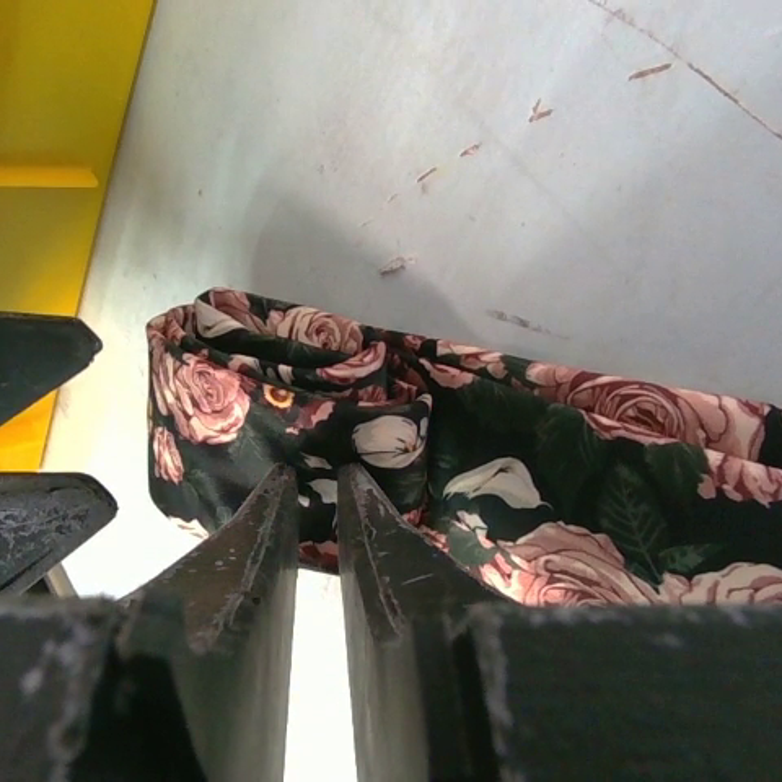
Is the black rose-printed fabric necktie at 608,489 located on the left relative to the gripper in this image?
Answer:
No
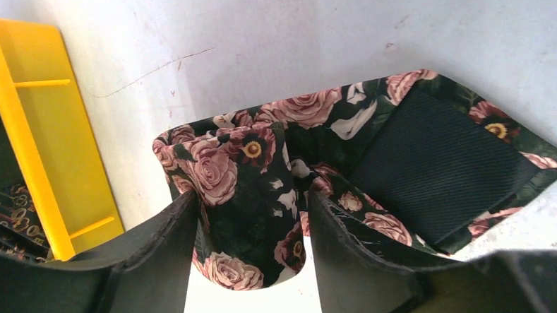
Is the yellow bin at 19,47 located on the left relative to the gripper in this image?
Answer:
Yes
